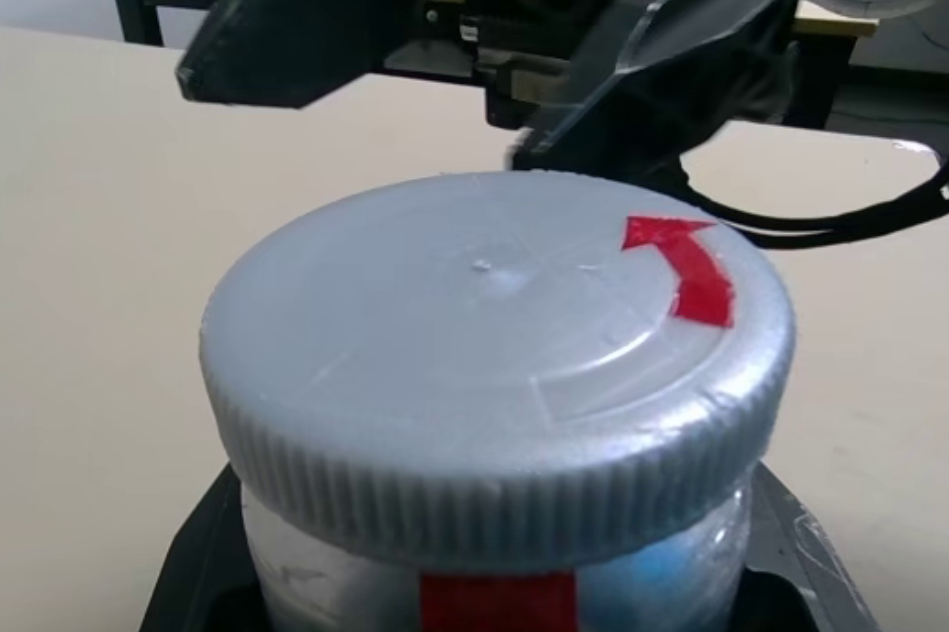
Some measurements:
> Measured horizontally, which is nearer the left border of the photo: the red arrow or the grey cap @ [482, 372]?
the grey cap
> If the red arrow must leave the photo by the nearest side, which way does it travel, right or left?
right
